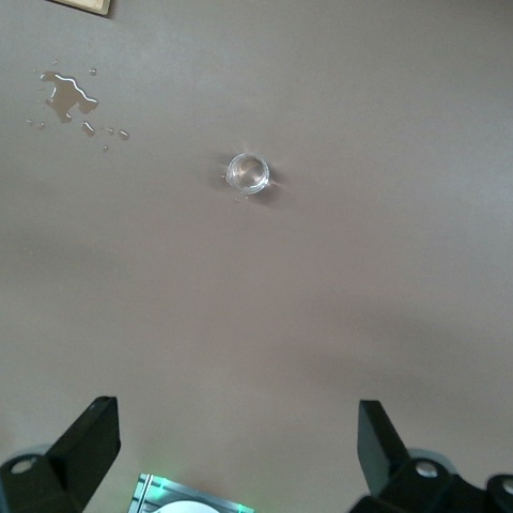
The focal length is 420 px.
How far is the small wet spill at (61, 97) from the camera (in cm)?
56.8
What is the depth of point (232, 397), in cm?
62.6
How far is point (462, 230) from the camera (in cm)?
55.4
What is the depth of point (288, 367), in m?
0.61
